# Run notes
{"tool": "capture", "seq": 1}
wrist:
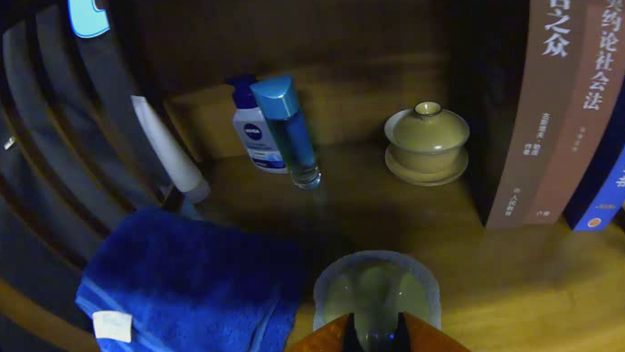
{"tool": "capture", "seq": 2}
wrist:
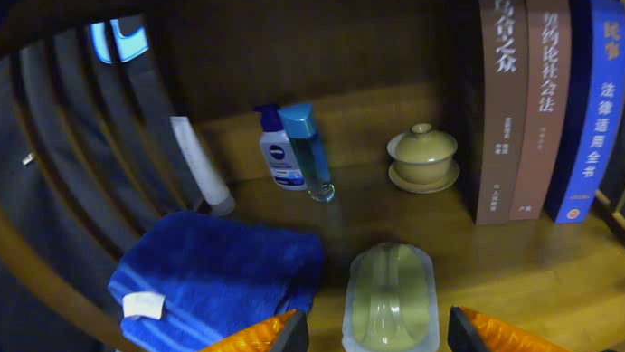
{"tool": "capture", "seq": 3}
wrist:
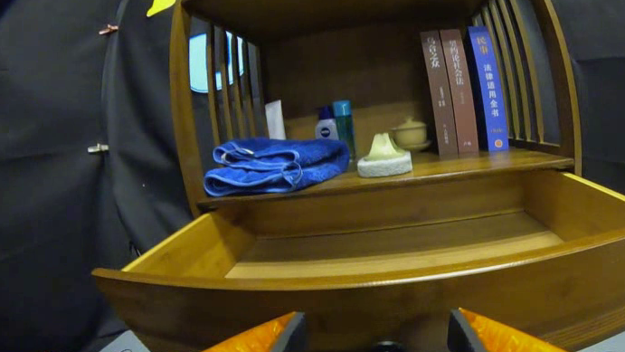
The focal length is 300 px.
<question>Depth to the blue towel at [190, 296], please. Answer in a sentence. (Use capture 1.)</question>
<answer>It's roughly 18.1 centimeters from the lens.</answer>
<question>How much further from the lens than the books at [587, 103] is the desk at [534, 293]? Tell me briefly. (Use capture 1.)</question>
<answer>4.5 centimeters farther.</answer>
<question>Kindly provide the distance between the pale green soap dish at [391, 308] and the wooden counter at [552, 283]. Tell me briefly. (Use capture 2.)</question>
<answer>Estimated: 15.2 centimeters.</answer>
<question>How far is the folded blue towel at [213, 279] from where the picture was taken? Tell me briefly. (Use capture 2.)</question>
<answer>22.2 centimeters.</answer>
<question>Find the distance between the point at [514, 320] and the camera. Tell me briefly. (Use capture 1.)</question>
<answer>15.4 centimeters.</answer>
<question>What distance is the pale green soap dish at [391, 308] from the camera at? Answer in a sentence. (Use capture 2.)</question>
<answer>The camera is 17.1 centimeters from the pale green soap dish at [391, 308].</answer>
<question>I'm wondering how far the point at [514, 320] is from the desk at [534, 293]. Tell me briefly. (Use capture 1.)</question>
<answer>About 3.1 centimeters.</answer>
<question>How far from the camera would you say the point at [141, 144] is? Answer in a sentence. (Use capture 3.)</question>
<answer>That's 116.1 centimeters.</answer>
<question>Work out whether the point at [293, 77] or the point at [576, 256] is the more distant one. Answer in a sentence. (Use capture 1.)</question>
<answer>The point at [293, 77] sits farther back.</answer>
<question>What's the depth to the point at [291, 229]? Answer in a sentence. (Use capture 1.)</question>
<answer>That's 28.3 centimeters.</answer>
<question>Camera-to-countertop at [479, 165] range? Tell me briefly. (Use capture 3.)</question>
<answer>33.9 centimeters or so.</answer>
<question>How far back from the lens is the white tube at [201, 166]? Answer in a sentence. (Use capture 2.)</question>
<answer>The depth is 36.5 centimeters.</answer>
